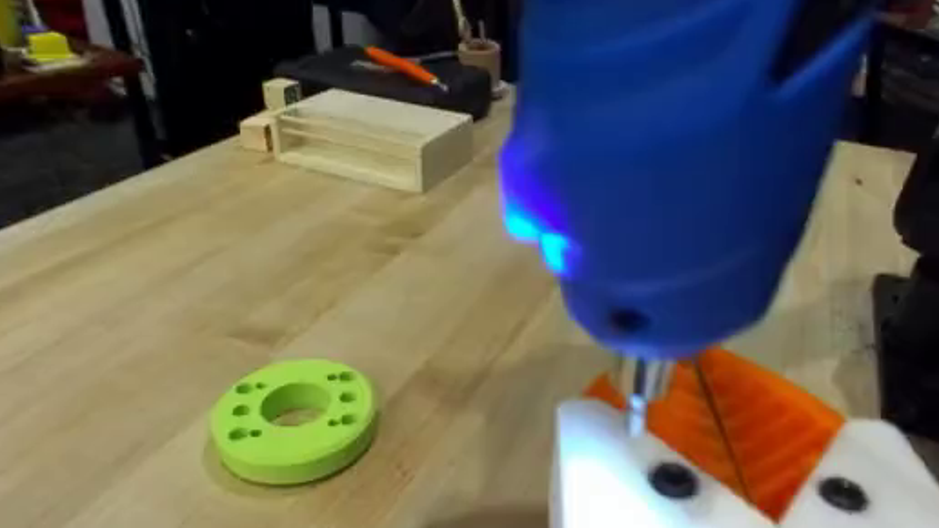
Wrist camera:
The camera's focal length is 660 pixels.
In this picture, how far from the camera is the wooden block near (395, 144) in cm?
Approximately 66.4 cm.
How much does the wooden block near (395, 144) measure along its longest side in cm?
Estimated 21.2 cm.
